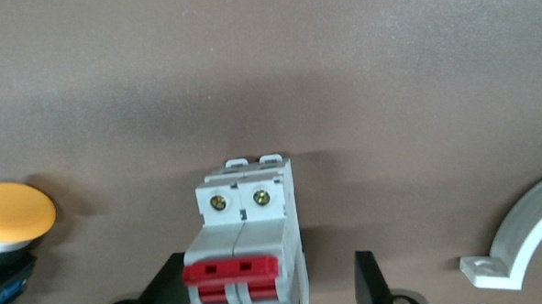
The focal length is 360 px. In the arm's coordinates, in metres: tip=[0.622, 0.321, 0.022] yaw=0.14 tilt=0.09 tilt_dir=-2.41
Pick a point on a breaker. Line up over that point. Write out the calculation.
Breaker: at (245, 273)
Spot straight below the gripper: (272, 264)
Error right in the picture ≈ -0.002 m
Error up in the picture ≈ 0.021 m (measured parallel to the ground, though from here the point appears below the landing spot)
Picture right, in the arm's axes = (cos(yaw), sin(yaw)) = (cos(0.14), sin(0.14)) = (0.990, 0.140)
Picture up, in the arm's axes = (-sin(yaw), cos(yaw)) = (-0.140, 0.990)
Move = error right · picture right + error up · picture up = -0.002 · (0.990, 0.140) + 0.021 · (-0.140, 0.990) = (-0.005, 0.021) m
Goal = tip + move = (0.622, 0.321) + (-0.005, 0.021) = (0.617, 0.342) m
Distance to move = √((-0.005)² + 0.021²) = 0.022 m
Lined up already (within 0.02 m)? 0.022 ≥ 0.02, so no
